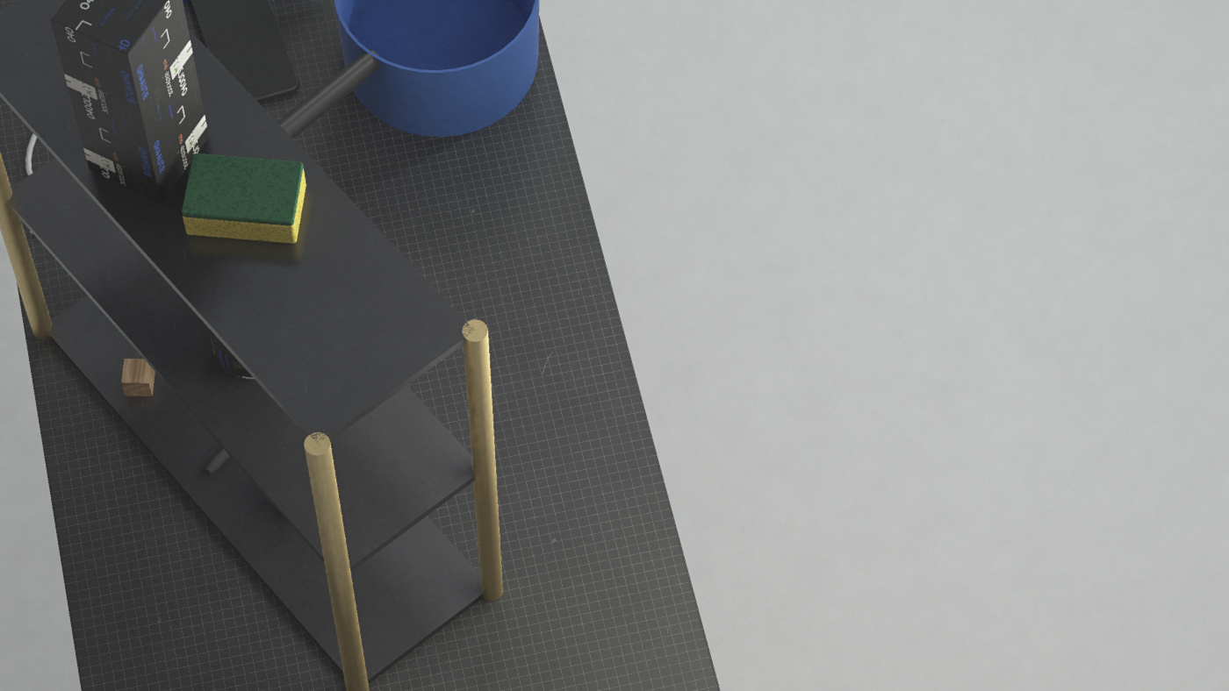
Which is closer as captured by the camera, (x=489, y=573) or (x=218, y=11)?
(x=489, y=573)

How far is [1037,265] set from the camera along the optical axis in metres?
3.953

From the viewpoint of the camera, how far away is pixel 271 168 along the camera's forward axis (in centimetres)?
243.5

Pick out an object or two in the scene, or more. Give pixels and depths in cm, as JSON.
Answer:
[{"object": "sponge", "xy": [244, 198], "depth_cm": 242.1}]

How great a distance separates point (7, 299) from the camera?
3.918 meters

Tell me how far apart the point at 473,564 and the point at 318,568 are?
141 millimetres

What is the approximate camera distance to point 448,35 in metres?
3.114

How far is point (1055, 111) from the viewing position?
4070 millimetres

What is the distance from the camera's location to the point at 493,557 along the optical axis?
107.61 inches

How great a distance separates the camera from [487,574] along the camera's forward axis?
2.763 m

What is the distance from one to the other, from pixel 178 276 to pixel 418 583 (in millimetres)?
498

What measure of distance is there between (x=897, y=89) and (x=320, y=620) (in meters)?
1.558

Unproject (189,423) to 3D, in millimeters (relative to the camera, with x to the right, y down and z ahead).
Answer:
(-396, 73, 2888)

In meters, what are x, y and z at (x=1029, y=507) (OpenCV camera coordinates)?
(0.506, 0.198, 3.783)

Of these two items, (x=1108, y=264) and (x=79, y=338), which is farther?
(x=1108, y=264)

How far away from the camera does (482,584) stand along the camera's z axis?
2789 millimetres

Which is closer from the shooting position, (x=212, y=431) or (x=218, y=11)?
(x=212, y=431)

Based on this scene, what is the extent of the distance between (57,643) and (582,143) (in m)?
0.946
